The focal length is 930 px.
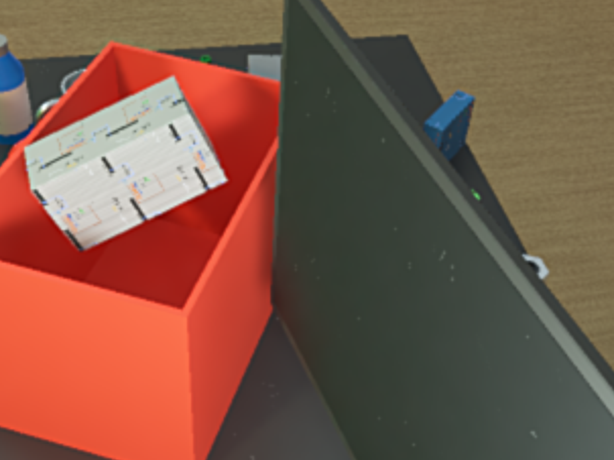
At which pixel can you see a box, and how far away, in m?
(123, 165), 0.753 m

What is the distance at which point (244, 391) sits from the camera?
88.6 cm

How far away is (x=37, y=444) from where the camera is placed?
0.833 meters

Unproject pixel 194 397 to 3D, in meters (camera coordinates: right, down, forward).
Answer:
(-0.089, 0.133, 0.737)

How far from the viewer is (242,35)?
270.4 cm

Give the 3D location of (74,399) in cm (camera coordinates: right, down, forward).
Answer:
(-19.3, 14.1, 77.9)

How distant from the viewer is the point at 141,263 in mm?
996

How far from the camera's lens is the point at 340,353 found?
0.654 m

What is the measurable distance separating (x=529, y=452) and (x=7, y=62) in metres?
0.829

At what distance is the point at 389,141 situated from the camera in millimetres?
496

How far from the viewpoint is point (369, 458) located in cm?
64.9

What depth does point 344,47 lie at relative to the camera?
52.5 centimetres
